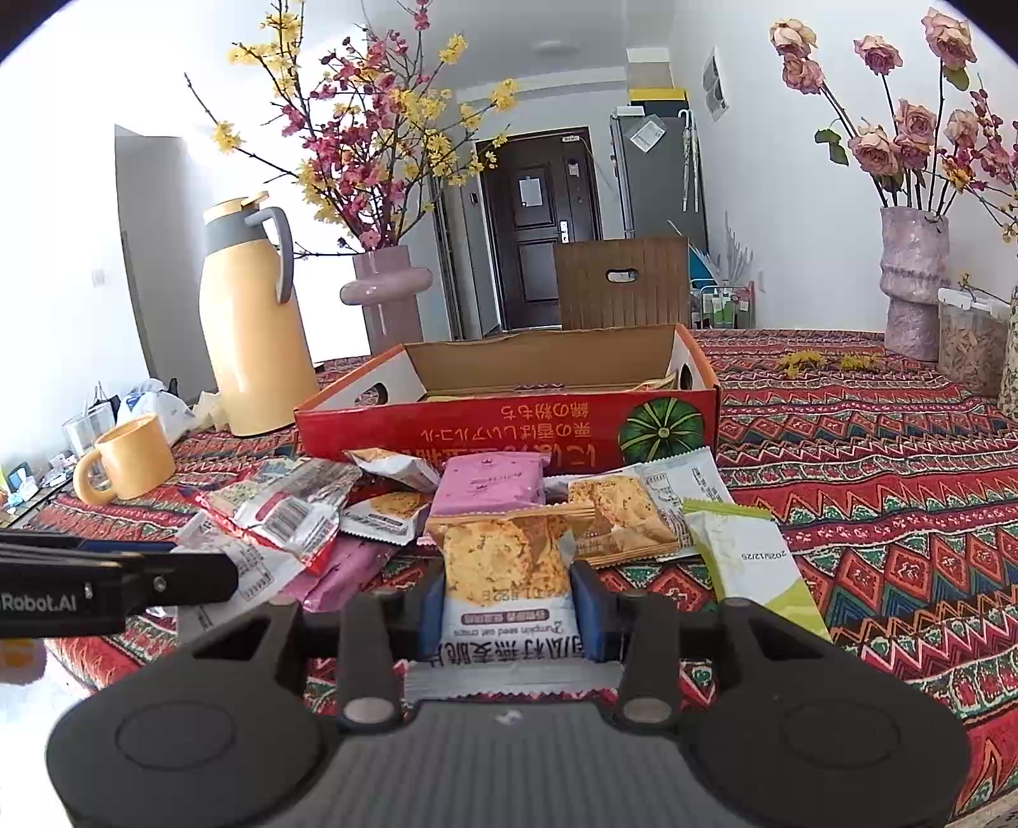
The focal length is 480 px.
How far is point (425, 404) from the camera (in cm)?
32.9
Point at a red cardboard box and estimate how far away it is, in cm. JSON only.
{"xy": [599, 400], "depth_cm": 30.0}
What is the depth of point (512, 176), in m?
4.285
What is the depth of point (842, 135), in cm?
76.9
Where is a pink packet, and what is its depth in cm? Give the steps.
Pixel: (493, 481)
Opposite edges: (439, 485), (543, 479)
Apparent size = sqrt((543 - 439)^2 + (485 - 479)^2) = 104 px
Actual size: about 6.3 cm
Depth = focal length * actual size / apparent size = 480 * 6.3 / 104 = 29.1 cm
